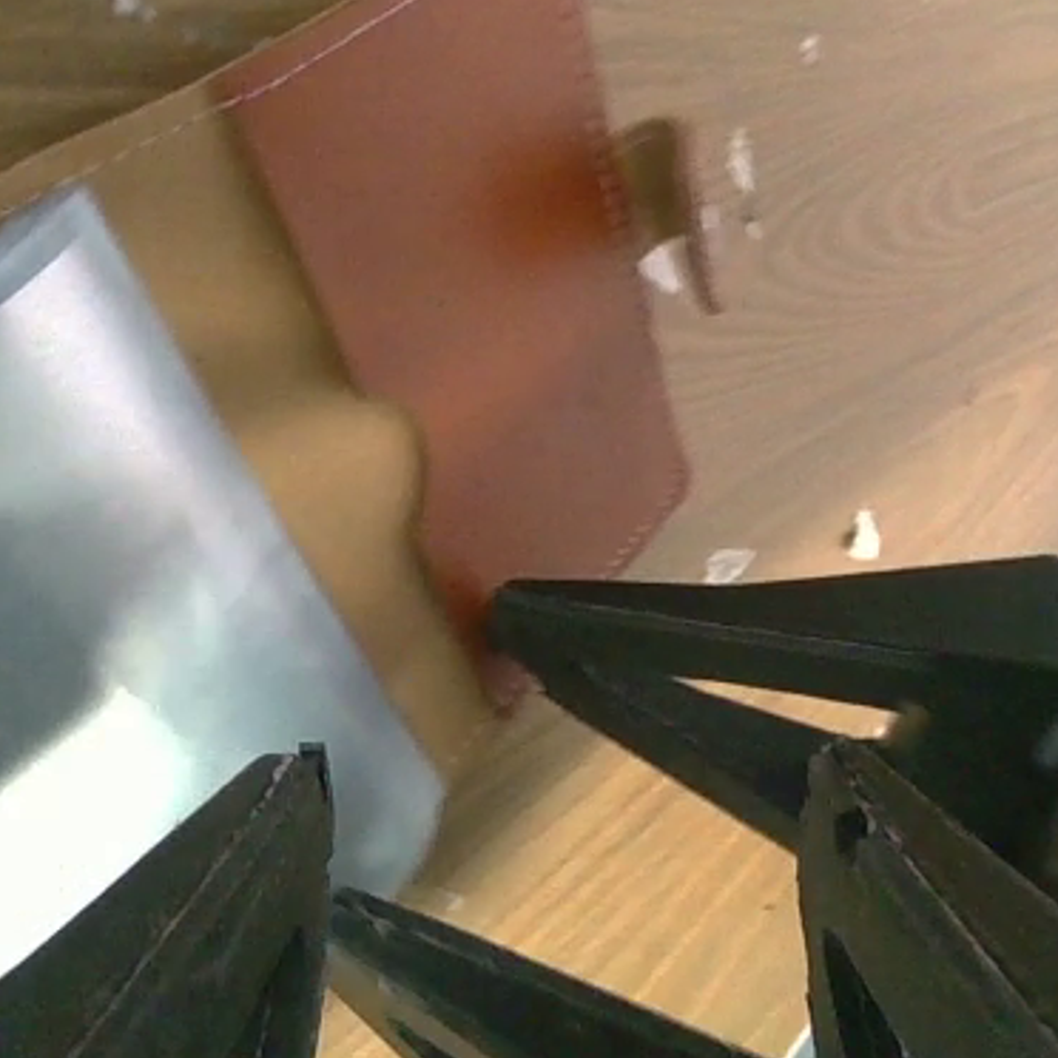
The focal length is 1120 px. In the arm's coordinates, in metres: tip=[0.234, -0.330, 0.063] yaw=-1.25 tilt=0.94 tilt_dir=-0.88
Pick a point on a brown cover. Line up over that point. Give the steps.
Brown cover: pixel (425, 126)
Spot straight below the gripper: (223, 689)
Error right in the picture ≈ 0.038 m
Error up in the picture ≈ 0.064 m
Picture right, in the arm's axes = (cos(yaw), sin(yaw)) = (cos(-1.25), sin(-1.25)) = (0.315, -0.949)
Picture up, in the arm's axes = (-sin(yaw), cos(yaw)) = (0.949, 0.315)
Move = error right × picture right + error up × picture up = 0.038 × (0.315, -0.949) + 0.064 × (0.949, 0.315) = (0.073, -0.016) m
Goal = tip + move = (0.234, -0.330) + (0.073, -0.016) = (0.307, -0.346) m
Distance to move = √(0.073² + (-0.016)²) = 0.075 m
Lined up to begin with (within 0.02 m)? 0.075 ≥ 0.02, so no
